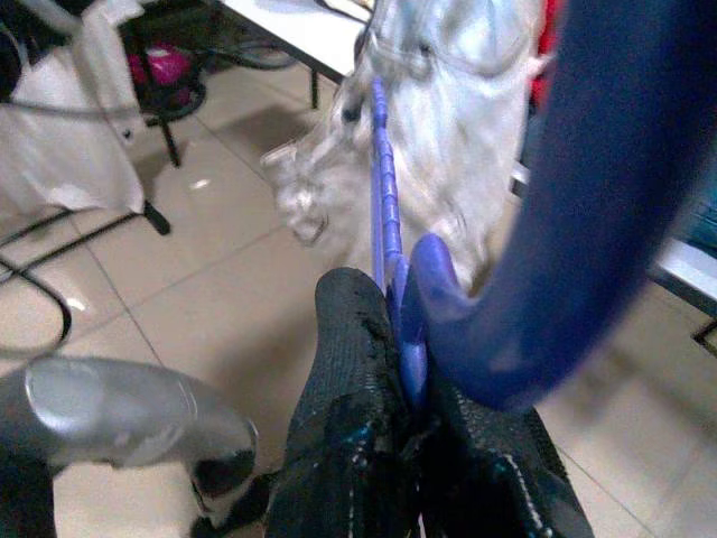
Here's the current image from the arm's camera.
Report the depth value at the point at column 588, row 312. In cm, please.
6.4 cm, roughly.
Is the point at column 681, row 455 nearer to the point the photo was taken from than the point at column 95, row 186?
Yes
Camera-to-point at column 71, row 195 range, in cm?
That's 117.3 cm.
